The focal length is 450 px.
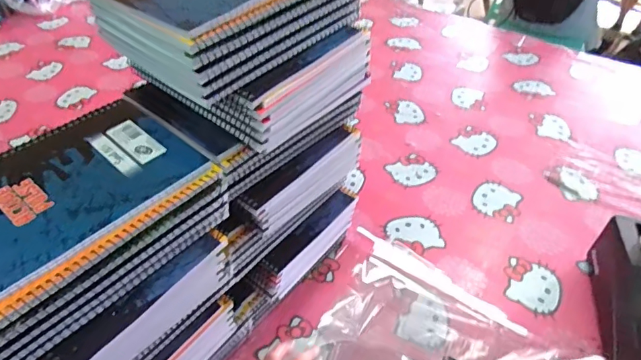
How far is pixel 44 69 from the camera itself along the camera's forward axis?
0.99 m

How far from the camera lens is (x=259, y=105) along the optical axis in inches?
14.29

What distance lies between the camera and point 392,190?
2.473ft

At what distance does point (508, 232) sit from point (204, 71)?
21.35 inches

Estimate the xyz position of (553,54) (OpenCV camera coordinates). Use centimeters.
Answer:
(56.4, -30.5, 109.0)

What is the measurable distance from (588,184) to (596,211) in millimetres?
64

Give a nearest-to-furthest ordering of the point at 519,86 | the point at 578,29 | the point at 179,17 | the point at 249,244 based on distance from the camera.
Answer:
the point at 179,17, the point at 249,244, the point at 519,86, the point at 578,29

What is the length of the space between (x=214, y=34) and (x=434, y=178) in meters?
0.54

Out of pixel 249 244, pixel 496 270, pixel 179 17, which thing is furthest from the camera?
pixel 496 270

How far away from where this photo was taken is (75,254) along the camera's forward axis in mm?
315

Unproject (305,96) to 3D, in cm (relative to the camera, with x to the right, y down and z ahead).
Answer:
(-1.3, -7.5, 39.9)

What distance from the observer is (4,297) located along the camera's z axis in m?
0.29

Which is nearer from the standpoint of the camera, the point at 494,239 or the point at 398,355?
the point at 398,355

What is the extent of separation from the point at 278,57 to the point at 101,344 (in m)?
0.26

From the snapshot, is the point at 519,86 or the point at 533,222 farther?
the point at 519,86

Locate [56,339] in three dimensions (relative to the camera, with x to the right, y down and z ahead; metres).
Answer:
(-0.187, 0.113, 0.323)

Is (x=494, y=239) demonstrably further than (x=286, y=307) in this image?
Yes

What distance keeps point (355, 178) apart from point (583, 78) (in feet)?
2.04

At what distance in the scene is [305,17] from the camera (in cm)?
38.5

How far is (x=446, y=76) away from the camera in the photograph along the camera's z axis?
101.4 centimetres

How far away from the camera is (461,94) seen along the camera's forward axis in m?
0.96

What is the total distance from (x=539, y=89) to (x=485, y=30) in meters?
0.28

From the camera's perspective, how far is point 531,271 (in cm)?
64.5
